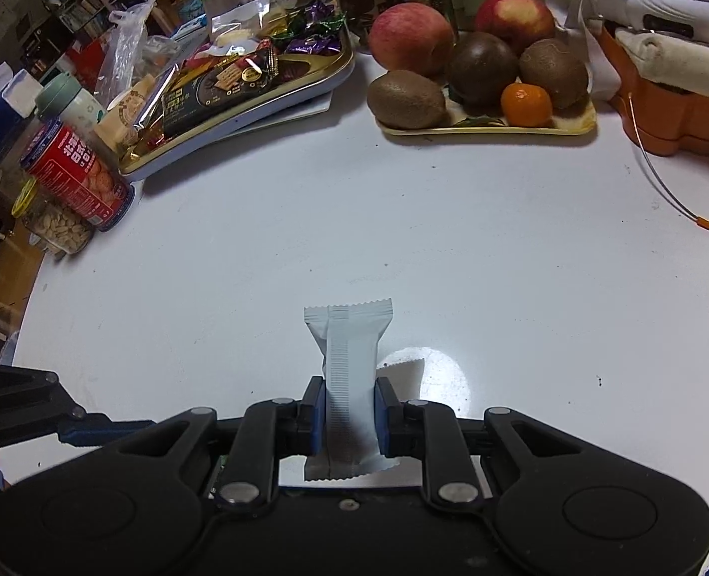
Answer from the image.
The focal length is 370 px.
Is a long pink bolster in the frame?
No.
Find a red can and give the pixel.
(80, 177)
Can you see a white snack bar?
Yes.
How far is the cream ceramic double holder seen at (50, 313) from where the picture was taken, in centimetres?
I don't see a cream ceramic double holder.
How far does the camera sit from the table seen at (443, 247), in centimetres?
Around 24.4 cm.
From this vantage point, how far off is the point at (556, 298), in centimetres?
20.4 cm.
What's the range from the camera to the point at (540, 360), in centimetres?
It's 19.2 cm away.
